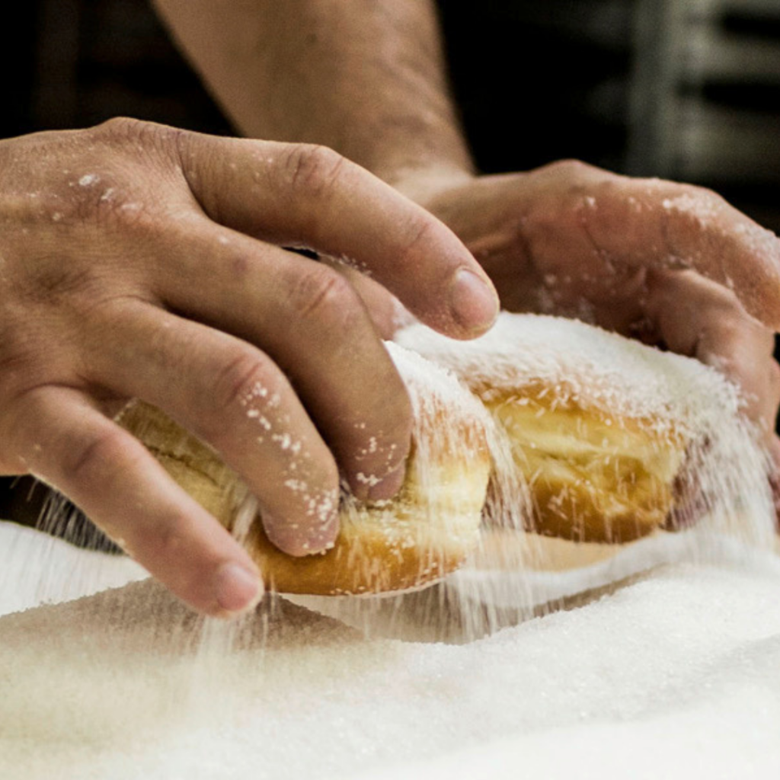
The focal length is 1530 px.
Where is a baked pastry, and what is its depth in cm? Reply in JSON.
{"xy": [366, 528], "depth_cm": 36.3}
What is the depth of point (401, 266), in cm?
35.3
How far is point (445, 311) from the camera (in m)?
0.355
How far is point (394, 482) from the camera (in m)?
0.363
